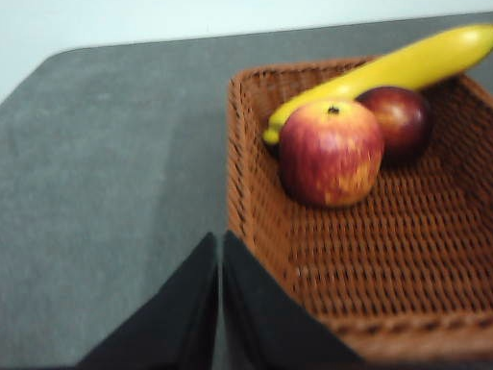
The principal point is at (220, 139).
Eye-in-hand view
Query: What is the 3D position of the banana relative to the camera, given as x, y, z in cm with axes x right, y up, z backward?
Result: 16.9, 6.5, -33.5
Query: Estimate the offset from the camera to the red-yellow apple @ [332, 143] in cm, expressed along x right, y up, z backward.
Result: 7.0, -0.2, -27.4
